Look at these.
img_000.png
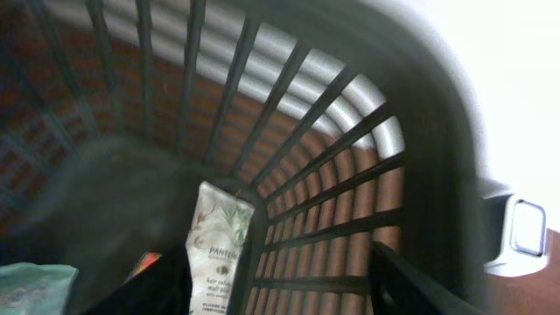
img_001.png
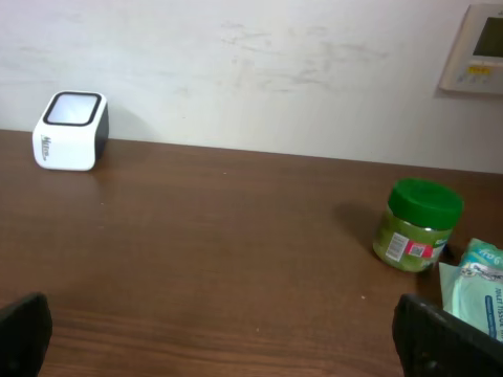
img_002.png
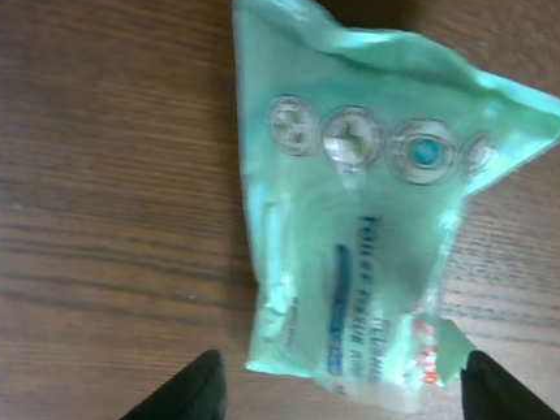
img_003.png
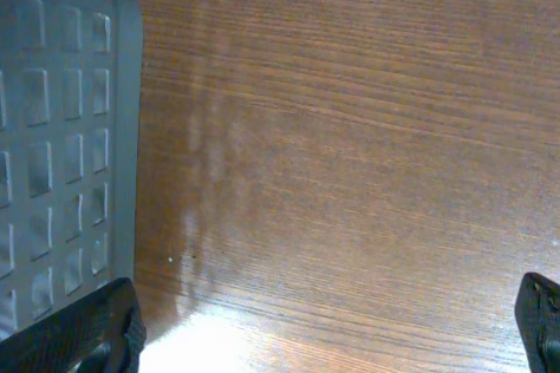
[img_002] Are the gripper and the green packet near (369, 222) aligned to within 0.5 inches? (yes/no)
No.
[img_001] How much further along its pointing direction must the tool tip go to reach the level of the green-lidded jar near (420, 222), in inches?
8.9
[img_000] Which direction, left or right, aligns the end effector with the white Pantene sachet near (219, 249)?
left
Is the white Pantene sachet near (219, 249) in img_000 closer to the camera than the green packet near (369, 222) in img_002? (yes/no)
No.
